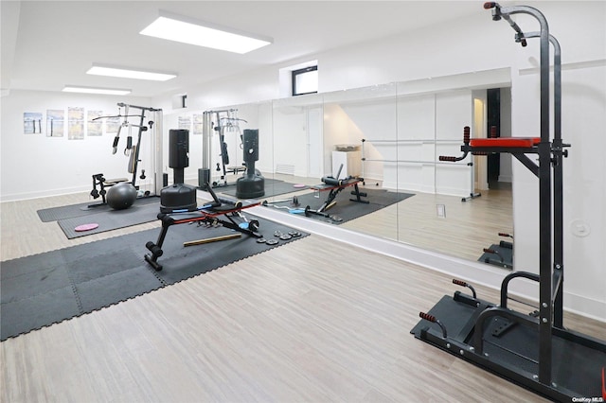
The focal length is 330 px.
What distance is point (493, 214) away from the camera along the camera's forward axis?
2957 millimetres

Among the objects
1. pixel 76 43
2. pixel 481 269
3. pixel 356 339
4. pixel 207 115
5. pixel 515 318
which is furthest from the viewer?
pixel 207 115

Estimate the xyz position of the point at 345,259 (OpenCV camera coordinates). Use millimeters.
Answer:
(446, 616, 3451)

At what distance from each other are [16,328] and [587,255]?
4.05 m

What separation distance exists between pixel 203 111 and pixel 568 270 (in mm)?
6331

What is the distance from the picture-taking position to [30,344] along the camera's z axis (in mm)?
2086

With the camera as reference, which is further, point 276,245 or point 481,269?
point 276,245

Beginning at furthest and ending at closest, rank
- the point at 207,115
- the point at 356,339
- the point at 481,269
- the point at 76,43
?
the point at 207,115 → the point at 76,43 → the point at 481,269 → the point at 356,339

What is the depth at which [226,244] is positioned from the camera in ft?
13.2

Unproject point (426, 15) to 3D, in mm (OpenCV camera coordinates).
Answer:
(1119, -1685, 2955)

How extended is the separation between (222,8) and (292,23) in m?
0.71

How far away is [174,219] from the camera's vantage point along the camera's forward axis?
358 centimetres

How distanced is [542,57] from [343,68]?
2.66m

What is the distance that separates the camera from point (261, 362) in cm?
188

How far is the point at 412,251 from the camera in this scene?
3352 mm

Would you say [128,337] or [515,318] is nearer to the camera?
[515,318]

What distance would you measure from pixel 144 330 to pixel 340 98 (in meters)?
3.28

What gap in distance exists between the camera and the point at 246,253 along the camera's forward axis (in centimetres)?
369

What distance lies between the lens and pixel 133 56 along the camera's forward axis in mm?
4430

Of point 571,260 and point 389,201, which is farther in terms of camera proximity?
point 389,201

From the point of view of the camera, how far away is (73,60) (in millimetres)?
4547

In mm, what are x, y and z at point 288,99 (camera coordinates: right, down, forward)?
(-219, -1522, 4879)

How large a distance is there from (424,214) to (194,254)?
8.54 ft
